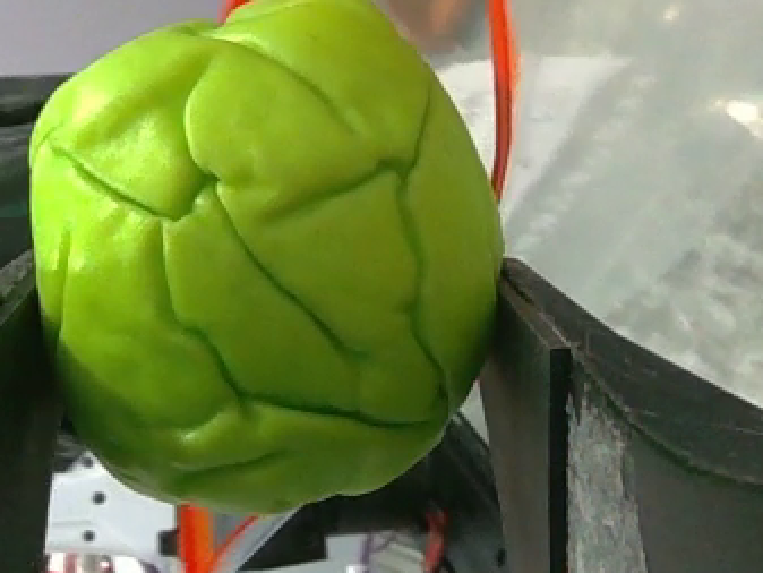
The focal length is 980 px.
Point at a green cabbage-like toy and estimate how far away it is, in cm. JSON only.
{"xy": [268, 243], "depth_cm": 11.2}
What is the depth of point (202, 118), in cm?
11.4
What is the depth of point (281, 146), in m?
0.113
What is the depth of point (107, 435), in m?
0.119
